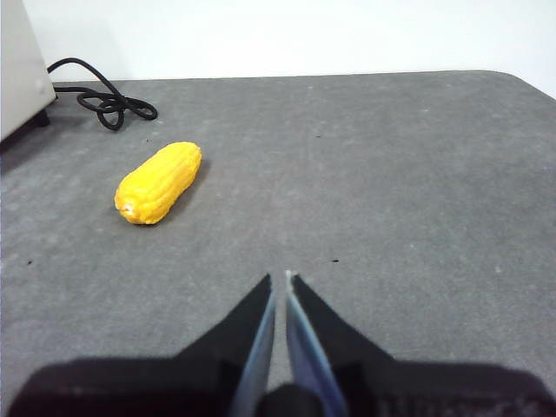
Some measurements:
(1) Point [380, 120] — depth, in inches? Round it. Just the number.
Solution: 22
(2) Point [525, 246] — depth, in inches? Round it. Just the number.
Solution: 13
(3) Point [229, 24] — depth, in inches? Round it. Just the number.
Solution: 27
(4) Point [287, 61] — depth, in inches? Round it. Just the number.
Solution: 29
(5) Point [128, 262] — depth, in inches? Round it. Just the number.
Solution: 12
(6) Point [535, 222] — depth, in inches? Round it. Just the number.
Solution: 14
